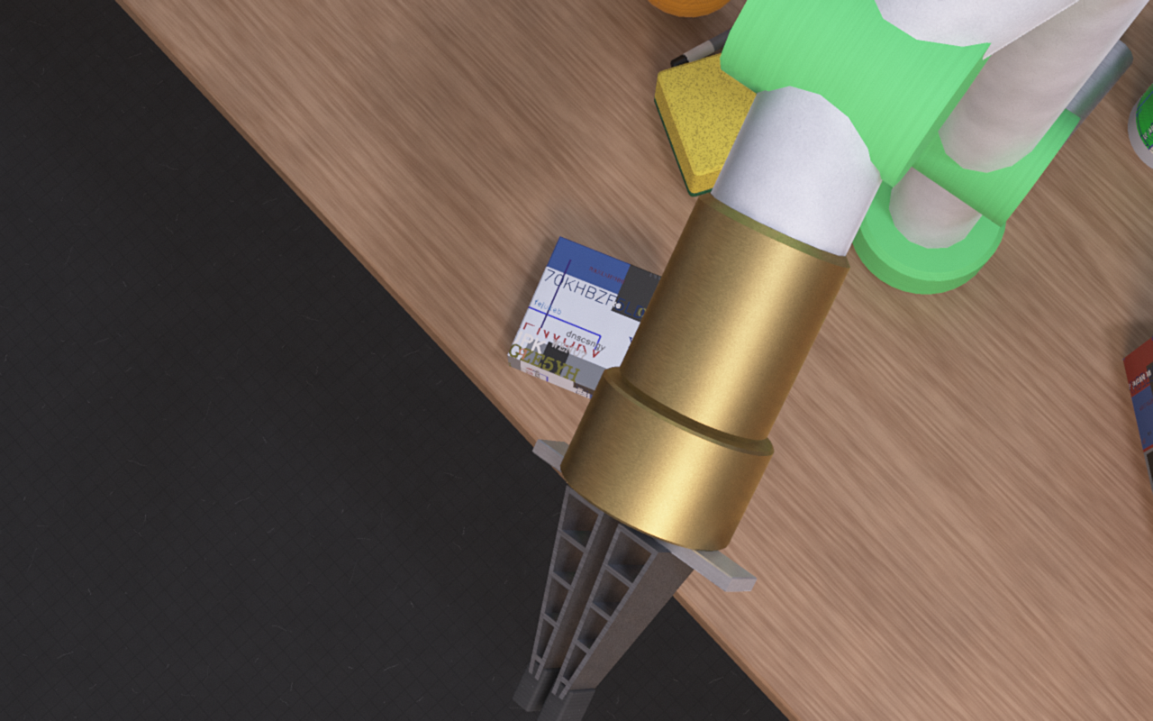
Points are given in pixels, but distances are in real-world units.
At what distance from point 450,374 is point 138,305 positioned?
39.1 cm

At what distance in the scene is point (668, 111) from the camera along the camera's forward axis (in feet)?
3.281

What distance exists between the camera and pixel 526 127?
3.384 feet

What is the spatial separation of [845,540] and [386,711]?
3.326 feet

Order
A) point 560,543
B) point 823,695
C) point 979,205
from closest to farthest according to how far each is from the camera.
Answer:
point 560,543, point 979,205, point 823,695

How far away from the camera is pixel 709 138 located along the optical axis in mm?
989

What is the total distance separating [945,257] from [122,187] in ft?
4.304

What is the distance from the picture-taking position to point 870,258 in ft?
3.255

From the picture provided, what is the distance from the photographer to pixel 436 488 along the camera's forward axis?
6.325ft

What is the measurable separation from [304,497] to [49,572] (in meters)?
0.306

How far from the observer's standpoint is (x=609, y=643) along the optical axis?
0.613m

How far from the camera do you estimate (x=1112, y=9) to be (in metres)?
0.579

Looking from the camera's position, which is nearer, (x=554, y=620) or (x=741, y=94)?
(x=554, y=620)

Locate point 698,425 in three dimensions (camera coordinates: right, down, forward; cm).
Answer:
(4.3, 2.3, 57.9)

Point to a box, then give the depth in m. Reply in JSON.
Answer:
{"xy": [581, 317], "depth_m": 0.972}

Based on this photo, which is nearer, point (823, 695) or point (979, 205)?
point (979, 205)

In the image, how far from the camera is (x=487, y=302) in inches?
39.43

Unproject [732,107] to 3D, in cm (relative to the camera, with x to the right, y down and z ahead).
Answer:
(9.5, -15.4, 99.4)
